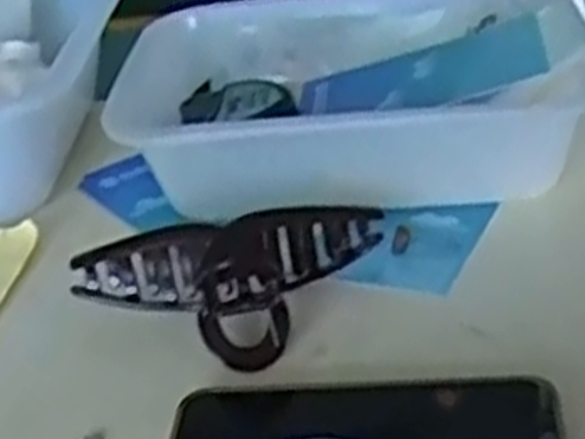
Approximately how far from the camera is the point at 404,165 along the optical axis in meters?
0.585

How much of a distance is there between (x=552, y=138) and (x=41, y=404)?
270 mm

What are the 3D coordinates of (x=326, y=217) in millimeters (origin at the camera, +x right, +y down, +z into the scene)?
(16, -1, 547)

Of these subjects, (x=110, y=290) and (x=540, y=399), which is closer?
(x=540, y=399)

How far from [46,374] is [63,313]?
0.125ft

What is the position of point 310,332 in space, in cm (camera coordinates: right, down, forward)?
(0.8, 5.0, 51.4)

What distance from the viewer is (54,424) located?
0.478 metres

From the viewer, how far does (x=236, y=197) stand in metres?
0.612

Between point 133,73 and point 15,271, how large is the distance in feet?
0.413

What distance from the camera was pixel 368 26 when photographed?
736mm

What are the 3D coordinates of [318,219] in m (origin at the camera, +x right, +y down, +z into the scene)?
(0.012, 0.000, 0.548)

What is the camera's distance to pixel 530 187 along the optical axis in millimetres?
592

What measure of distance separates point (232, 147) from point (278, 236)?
6.4 cm

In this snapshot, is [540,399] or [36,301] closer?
[540,399]

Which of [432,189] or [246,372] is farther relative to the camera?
[432,189]

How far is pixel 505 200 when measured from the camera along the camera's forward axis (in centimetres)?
60.1

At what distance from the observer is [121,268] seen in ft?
1.773

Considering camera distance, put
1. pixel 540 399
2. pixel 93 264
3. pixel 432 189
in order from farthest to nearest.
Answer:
1. pixel 432 189
2. pixel 93 264
3. pixel 540 399

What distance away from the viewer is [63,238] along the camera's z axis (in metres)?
0.606

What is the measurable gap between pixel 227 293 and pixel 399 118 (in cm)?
11.7

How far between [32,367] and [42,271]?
0.074 metres

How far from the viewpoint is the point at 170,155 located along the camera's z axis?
0.597m

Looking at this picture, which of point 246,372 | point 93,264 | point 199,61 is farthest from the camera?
point 199,61
